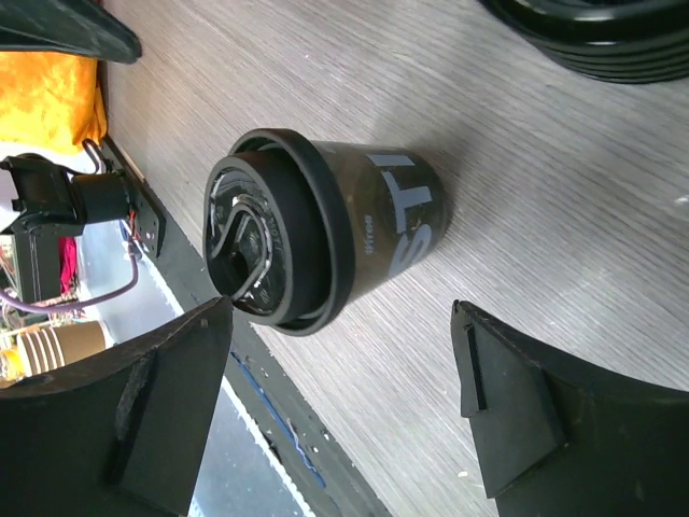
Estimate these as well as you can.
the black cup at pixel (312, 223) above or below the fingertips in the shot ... above
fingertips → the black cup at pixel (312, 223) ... 3.1 cm
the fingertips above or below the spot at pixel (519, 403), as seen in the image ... above
